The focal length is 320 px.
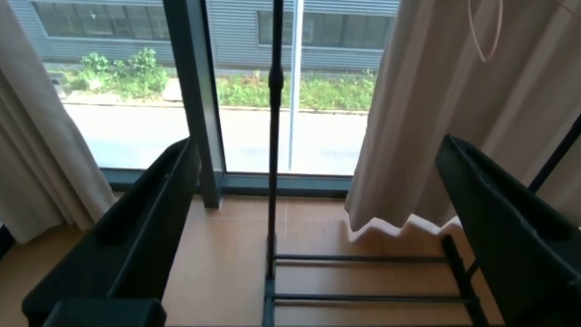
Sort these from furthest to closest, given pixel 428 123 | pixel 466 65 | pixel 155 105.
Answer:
pixel 155 105 → pixel 428 123 → pixel 466 65

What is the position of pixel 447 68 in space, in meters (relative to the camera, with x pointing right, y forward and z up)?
(0.450, 0.913, 0.272)

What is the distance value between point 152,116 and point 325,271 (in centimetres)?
91.0

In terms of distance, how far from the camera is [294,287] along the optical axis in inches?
47.94

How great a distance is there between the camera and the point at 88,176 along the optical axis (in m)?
1.14

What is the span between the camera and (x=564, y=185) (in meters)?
1.20

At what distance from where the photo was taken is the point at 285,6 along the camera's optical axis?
3.263 feet

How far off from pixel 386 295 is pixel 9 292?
4.378 feet

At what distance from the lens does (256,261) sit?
1.28m

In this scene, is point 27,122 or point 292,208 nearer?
point 27,122

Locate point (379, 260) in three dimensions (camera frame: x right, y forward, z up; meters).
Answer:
(0.359, 1.309, -0.392)

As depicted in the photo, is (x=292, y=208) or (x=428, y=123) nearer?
(x=428, y=123)

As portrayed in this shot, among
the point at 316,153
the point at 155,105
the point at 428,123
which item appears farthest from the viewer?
the point at 316,153

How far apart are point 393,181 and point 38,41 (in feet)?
4.33

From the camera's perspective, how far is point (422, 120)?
3.398 ft

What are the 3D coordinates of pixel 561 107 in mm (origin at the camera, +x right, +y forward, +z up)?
(855, 992, 177)

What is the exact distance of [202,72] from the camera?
1044mm

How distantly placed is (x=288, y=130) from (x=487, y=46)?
750 millimetres

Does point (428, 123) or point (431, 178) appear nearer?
point (428, 123)

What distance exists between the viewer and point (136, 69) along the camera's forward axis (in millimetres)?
1130

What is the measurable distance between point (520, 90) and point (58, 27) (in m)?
1.44

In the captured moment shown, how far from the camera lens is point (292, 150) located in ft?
4.65

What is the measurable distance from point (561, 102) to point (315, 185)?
938mm
